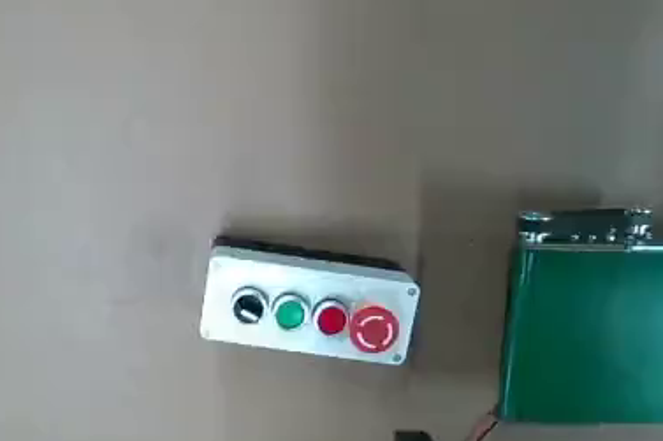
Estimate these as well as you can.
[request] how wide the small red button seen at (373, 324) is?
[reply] Somewhere near 3.7 cm.
